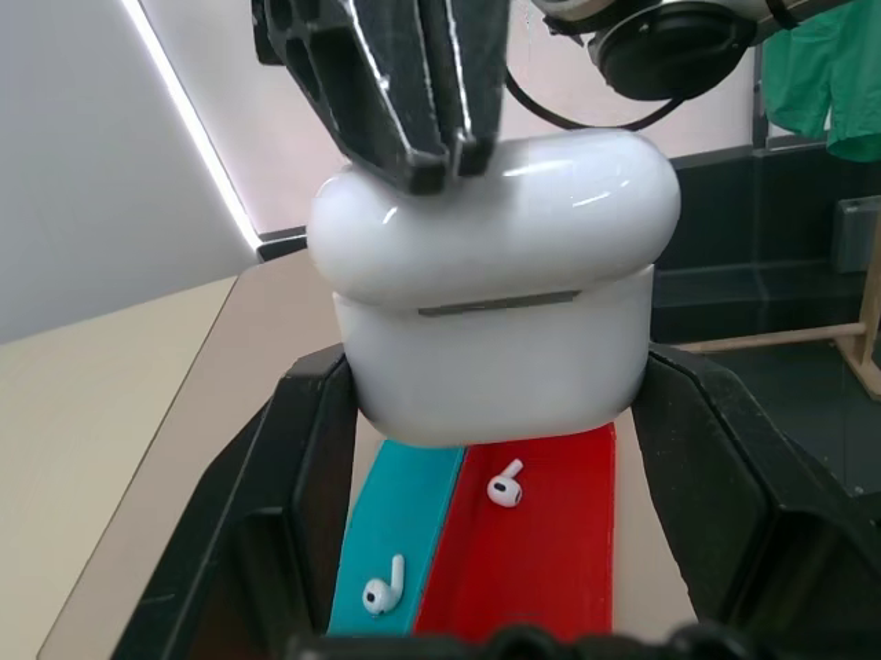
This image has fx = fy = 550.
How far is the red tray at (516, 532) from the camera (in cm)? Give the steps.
Actual span ≈ 8.0 cm
Edge pixels: (444, 531), (612, 534)
Apparent span = √((612 − 444)² + (534 − 531)²) = 168 px
Depth = focal length × actual span ÷ apparent span = 550 × 8.0 ÷ 168 = 26.2 cm
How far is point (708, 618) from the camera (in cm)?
6.9
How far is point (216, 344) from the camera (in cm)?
56.0
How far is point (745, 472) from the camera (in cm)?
6.2
